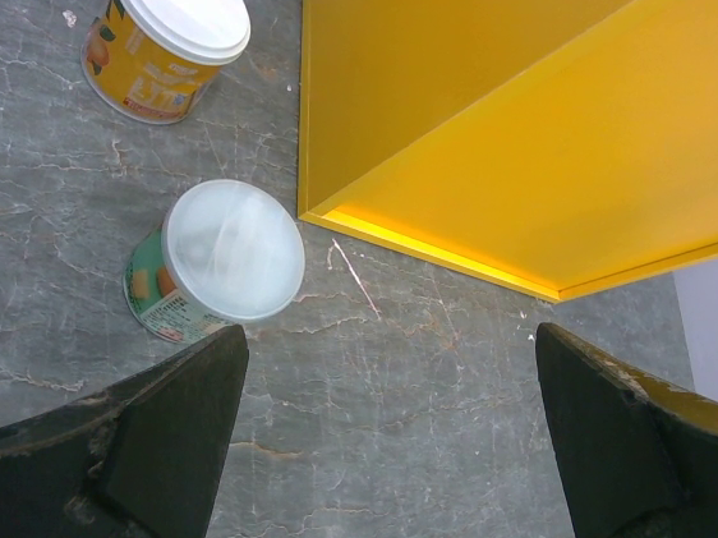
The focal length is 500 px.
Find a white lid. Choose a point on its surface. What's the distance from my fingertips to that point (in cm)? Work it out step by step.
Where the fingertips would meet: pixel (388, 333), depth ≈ 14.9 cm
White lid: pixel (233, 244), depth ≈ 22.5 cm
Forward = object depth − fingertip depth = 22.5 − 14.9 = 7.6 cm
Right of the fingertips ≈ -7.1 cm
Down from the fingertips ≈ -3.0 cm
Total distance = √(forward² + right² + down²) = √(7.6² + (-7.1)² + (-3.0)²) = 10.8 cm
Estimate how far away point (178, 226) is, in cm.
21.1
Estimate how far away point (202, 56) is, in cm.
24.5
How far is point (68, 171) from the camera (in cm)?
25.1
